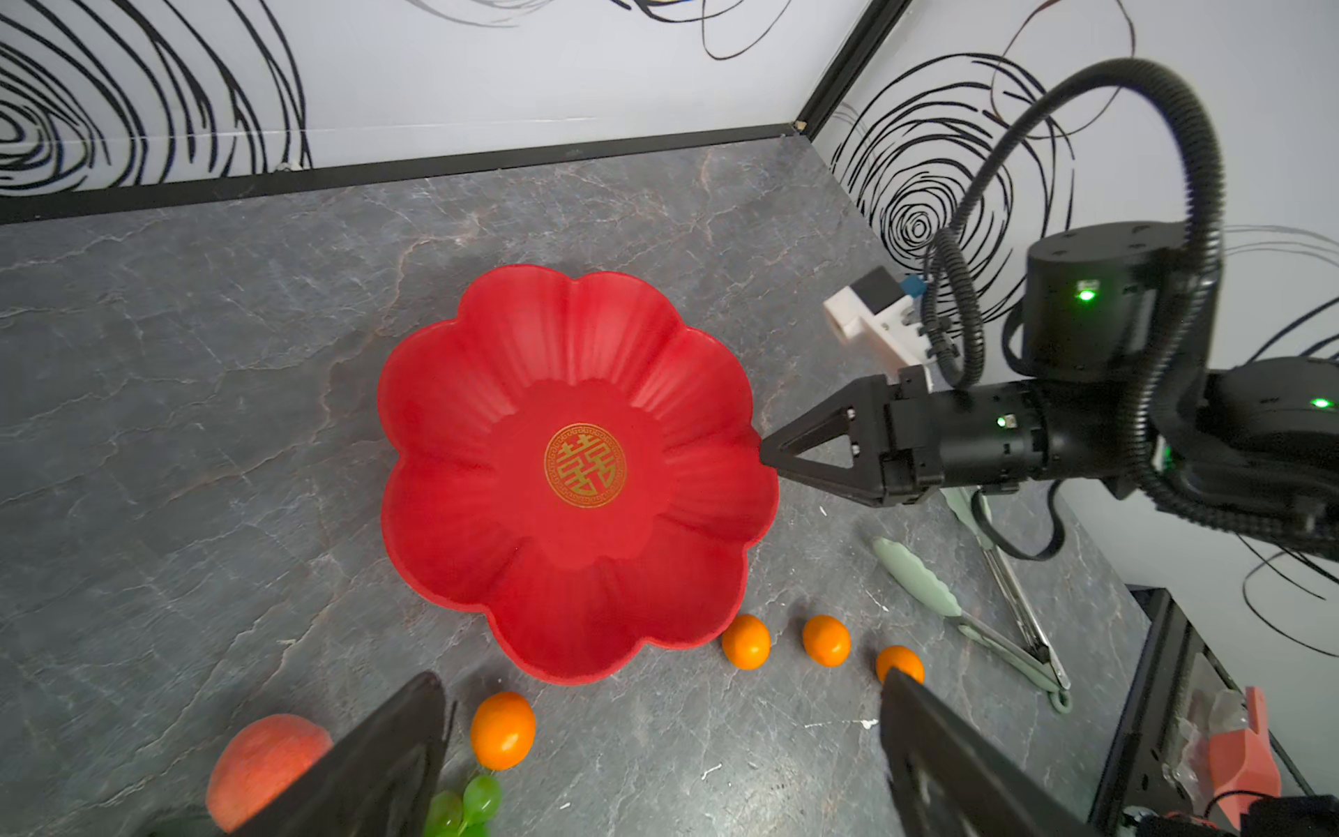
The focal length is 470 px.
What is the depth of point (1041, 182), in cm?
52.5
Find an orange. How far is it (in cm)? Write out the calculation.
Location: (504, 719)
Opposite edges: (471, 731), (535, 731)
Apparent size = 535 - 471 = 64 px
Physical size: about 3.2 cm
Distance = focal length * physical size / apparent size = 470 * 3.2 / 64 = 23.5 cm
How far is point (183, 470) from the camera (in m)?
0.25
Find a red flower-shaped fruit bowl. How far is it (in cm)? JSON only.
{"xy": [579, 507], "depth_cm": 32.2}
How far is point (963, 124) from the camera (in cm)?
56.2
